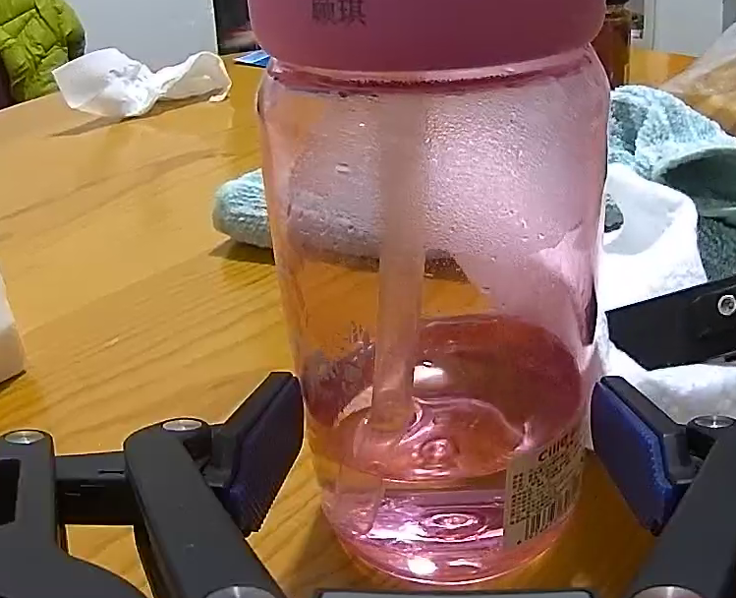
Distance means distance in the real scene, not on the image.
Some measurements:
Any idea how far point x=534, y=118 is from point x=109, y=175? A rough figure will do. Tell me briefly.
The distance from point x=534, y=118 to point x=109, y=175 is 43 cm.

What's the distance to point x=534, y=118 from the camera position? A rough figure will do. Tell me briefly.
The depth of point x=534, y=118 is 10 cm.

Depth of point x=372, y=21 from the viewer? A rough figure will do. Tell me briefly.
Along the camera's viewing axis, point x=372, y=21 is 9 cm out.

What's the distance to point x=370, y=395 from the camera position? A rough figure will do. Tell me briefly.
By my estimate, point x=370, y=395 is 12 cm from the camera.

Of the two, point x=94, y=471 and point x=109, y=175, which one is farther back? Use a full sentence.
Depth comparison of point x=94, y=471 and point x=109, y=175: the farther is point x=109, y=175.

